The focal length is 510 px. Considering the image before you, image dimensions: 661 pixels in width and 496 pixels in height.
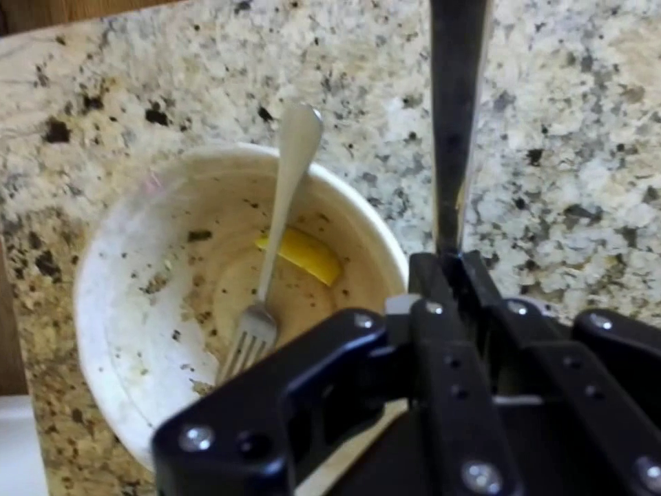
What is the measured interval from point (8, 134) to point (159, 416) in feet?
0.77

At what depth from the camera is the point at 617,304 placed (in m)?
0.29

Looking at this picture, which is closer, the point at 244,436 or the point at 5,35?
the point at 244,436

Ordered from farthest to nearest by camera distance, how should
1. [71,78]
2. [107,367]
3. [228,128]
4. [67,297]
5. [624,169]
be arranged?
[67,297]
[71,78]
[228,128]
[107,367]
[624,169]

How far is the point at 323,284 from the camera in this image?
323 mm

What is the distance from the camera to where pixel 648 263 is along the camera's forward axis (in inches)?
11.04

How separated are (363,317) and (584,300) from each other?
221 mm

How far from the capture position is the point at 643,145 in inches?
10.79

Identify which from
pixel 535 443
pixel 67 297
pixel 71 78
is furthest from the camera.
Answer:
pixel 67 297

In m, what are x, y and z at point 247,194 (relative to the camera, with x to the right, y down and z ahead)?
(-0.050, -0.033, 0.312)

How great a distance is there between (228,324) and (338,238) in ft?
0.33

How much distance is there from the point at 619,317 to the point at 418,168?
20.1 centimetres

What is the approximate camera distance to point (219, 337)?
0.35 m

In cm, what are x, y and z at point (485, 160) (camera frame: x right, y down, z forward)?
(9.2, -5.2, 29.6)

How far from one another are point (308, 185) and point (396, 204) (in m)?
0.07

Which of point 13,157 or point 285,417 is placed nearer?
point 285,417

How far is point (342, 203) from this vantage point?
264 millimetres

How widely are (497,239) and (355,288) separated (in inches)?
3.61

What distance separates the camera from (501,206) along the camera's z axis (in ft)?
0.97

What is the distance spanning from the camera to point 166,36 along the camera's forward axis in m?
0.34

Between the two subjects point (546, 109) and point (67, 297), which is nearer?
point (546, 109)

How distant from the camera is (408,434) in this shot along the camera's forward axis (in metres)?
0.09

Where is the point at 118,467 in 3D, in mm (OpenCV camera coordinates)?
(-163, 169, 399)
